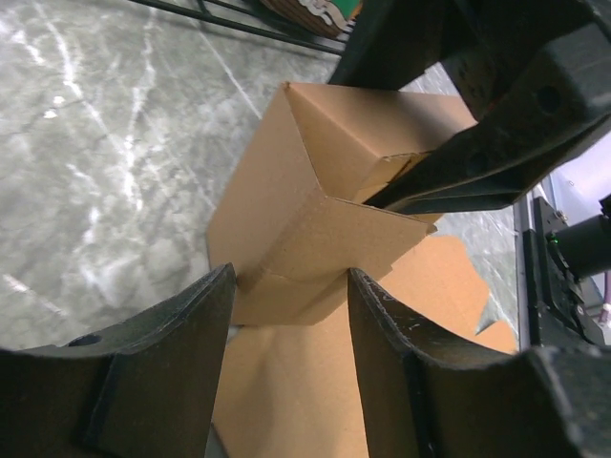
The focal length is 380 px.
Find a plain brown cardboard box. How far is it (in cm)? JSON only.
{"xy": [289, 224], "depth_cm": 12.7}
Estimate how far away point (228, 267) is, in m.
0.14
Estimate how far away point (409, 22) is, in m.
0.15
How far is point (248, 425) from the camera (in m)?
0.16
